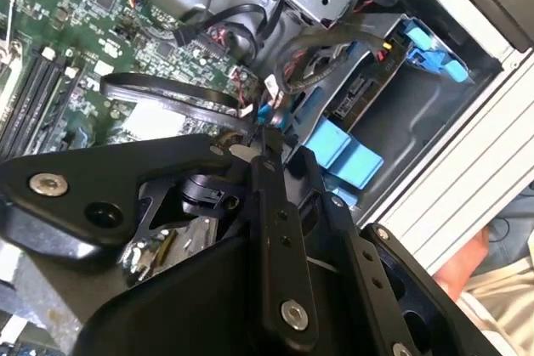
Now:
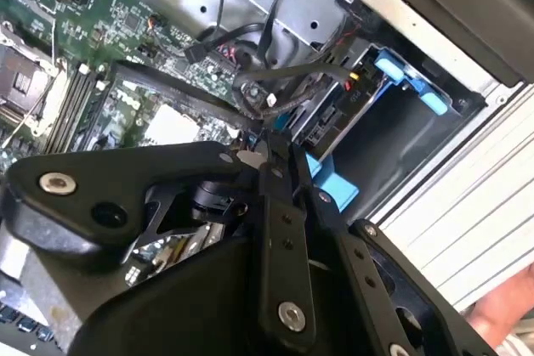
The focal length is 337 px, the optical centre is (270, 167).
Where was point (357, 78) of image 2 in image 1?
[390, 48]
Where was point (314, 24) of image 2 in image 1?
[325, 0]
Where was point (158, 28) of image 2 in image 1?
[138, 8]
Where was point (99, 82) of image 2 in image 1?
[68, 69]
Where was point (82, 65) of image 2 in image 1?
[47, 50]
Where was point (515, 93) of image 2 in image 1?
[525, 57]
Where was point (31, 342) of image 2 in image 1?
out of view
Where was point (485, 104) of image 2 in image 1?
[502, 69]
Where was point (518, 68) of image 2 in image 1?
[530, 34]
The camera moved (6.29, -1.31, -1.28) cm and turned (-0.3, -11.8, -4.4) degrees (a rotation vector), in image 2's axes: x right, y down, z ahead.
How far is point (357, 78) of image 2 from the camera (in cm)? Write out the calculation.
Same point in image 1: (390, 48)
Lens distortion: small
Corrected for the turn = (390, 48) rotated by (0.3, 11.8, 4.4) degrees = (486, 47)
Shift in x = 486 - 357 = 129 px
Pixels from centre = 486 - 270 = 216 px
Depth = (focal length × move right - pixels from centre × move ahead) / shift = (337 × 6.29 - 216 × (-1.28)) / 129 = (2119.73 - (-276.48)) / 129 = 2396.21 / 129 = 18.6 cm
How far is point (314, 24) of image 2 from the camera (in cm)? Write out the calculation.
Same point in image 1: (325, 0)
Lens distortion: small
Corrected for the turn = (325, 0) rotated by (0.3, 11.8, 4.4) degrees = (414, -5)
Shift in x = 414 - 314 = 100 px
Pixels from centre = 414 - 270 = 144 px
Depth = (focal length × move right - pixels from centre × move ahead) / shift = (337 × 6.29 - 144 × (-1.28)) / 100 = (2119.73 - (-184.32)) / 100 = 2304.05 / 100 = 23.0 cm
